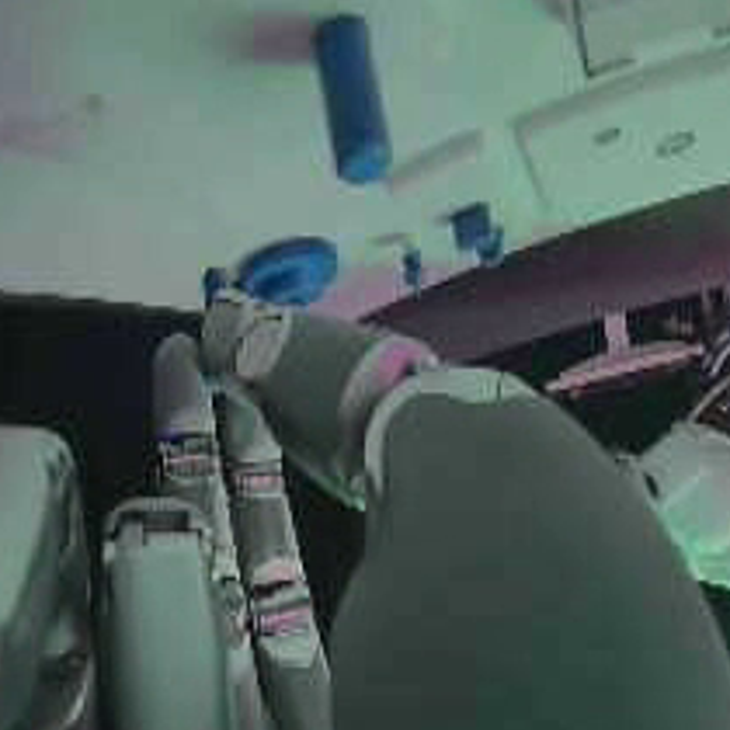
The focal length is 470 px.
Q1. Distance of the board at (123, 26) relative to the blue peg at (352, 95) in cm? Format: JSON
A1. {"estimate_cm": 6.3}

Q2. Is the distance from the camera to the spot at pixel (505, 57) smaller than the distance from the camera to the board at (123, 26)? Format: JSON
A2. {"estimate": false}

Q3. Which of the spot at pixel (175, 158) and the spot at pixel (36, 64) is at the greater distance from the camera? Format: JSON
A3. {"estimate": "spot at pixel (175, 158)"}

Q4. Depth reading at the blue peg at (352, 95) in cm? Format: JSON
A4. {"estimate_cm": 12.2}

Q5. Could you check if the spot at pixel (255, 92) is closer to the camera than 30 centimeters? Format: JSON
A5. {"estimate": true}

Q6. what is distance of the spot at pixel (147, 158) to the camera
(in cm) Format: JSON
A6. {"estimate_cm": 16.2}

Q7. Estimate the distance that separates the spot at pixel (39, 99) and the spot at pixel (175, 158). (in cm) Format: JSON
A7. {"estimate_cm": 5.8}

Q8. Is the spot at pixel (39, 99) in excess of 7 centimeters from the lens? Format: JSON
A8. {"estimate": true}

